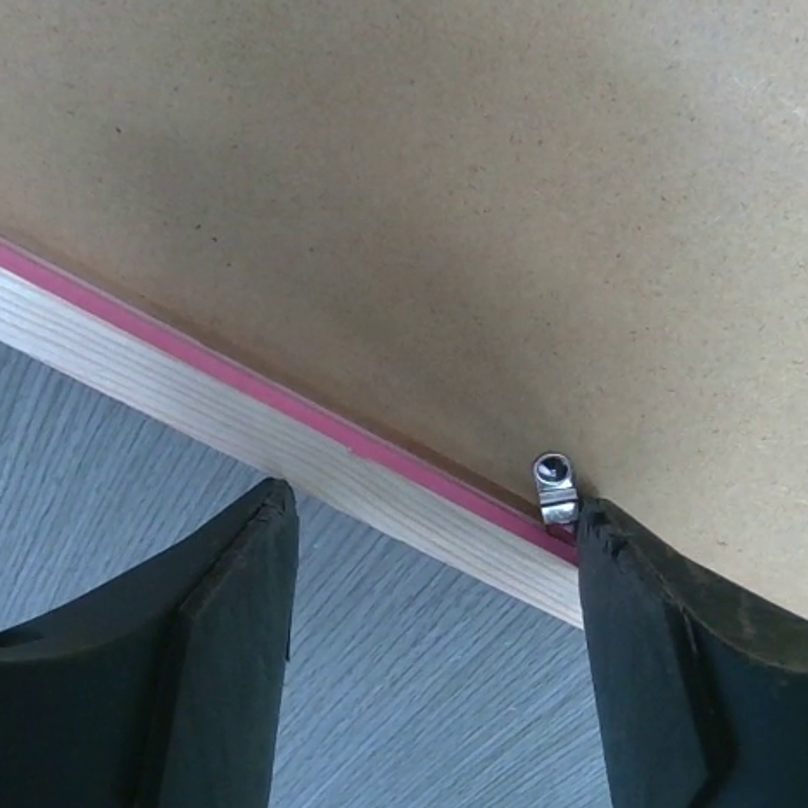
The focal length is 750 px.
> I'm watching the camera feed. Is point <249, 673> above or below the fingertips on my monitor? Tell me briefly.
Point <249, 673> appears below the fingertips in the shot.
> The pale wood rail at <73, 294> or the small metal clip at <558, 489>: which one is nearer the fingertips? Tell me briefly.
Closest is the small metal clip.
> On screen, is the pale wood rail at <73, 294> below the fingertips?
No.
